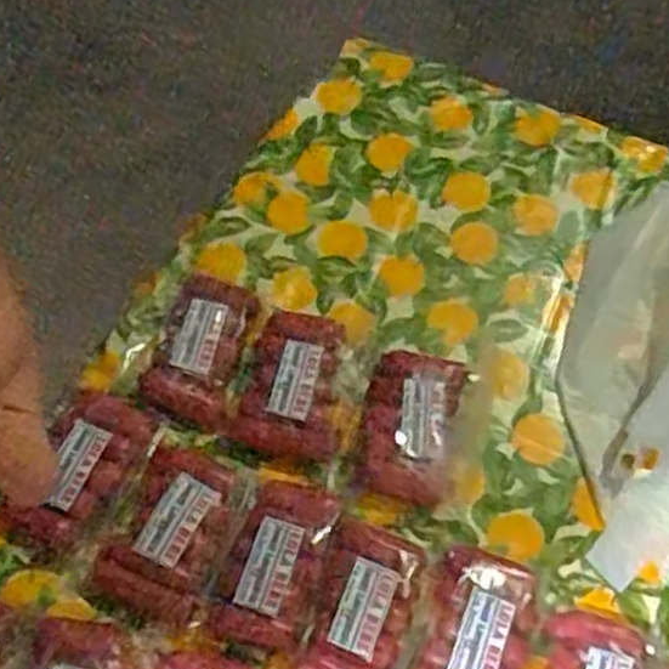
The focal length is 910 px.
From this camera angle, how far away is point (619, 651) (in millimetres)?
709

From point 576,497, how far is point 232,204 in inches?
16.58

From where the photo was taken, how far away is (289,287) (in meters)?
0.859

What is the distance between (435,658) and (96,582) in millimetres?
272

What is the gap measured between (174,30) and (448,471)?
55.3 cm

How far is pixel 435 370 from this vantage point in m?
0.802

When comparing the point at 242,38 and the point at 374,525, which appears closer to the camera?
the point at 374,525

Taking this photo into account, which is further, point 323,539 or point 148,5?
point 148,5

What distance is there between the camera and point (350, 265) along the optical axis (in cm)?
86.8

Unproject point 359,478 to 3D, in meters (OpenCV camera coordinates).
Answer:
(0.021, 0.122, 0.771)

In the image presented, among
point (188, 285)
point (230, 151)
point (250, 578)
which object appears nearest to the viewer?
point (250, 578)

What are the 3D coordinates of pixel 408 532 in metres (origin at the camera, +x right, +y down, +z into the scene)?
(0.061, 0.164, 0.761)

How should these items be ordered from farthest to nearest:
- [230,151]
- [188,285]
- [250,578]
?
1. [230,151]
2. [188,285]
3. [250,578]

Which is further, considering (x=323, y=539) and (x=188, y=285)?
(x=188, y=285)

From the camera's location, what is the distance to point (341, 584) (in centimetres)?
71.3

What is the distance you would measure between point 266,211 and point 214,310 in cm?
13.7

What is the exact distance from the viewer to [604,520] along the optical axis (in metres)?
0.776

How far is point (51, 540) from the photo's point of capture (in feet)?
2.400

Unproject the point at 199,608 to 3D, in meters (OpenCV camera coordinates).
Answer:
(-0.104, 0.211, 0.706)

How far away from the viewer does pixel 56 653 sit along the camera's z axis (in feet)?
2.255

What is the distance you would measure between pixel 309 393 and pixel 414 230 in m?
0.210

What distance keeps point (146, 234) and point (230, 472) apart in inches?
10.19

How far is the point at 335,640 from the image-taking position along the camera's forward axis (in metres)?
0.699
